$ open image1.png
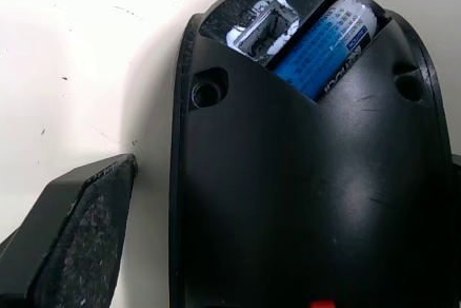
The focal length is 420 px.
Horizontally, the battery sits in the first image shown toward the right.
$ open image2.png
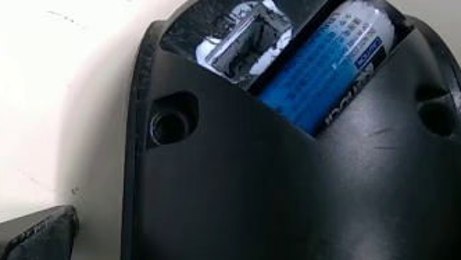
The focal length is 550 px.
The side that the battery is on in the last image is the right.
